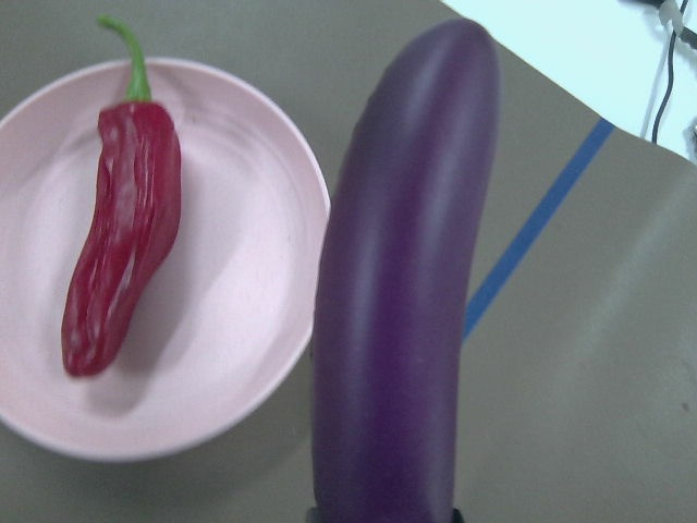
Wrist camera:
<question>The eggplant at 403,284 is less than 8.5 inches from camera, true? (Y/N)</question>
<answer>Y.</answer>
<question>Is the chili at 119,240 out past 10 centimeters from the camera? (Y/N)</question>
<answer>Y.</answer>
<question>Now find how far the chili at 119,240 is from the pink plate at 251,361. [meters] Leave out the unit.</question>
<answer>0.090</answer>
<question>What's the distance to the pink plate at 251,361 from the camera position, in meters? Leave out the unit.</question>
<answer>0.265</answer>
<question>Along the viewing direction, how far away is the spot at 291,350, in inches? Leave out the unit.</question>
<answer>9.9</answer>
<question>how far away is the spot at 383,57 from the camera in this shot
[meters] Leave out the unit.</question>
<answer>0.317</answer>
